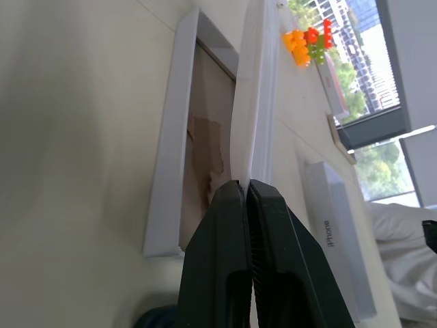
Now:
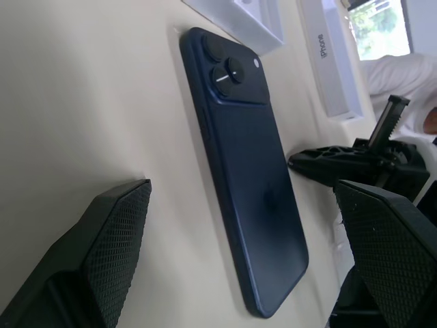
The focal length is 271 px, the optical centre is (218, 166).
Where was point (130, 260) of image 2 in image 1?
on the gripper
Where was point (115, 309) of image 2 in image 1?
on the gripper
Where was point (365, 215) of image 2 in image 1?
on the gripper
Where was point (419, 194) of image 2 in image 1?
out of view
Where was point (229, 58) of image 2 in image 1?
out of view
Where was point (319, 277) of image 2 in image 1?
out of view
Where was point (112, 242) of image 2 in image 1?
on the gripper
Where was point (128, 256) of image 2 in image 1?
on the gripper
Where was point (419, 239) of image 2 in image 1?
on the gripper
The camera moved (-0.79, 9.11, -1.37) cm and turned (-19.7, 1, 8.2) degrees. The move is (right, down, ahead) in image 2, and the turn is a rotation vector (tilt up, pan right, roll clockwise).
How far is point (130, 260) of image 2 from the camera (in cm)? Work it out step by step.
Same point in image 1: it moves with the camera, so can't triangulate
Depth ≈ 8.0 cm
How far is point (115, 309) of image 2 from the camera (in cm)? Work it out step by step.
Same point in image 1: it moves with the camera, so can't triangulate
Depth ≈ 7.0 cm
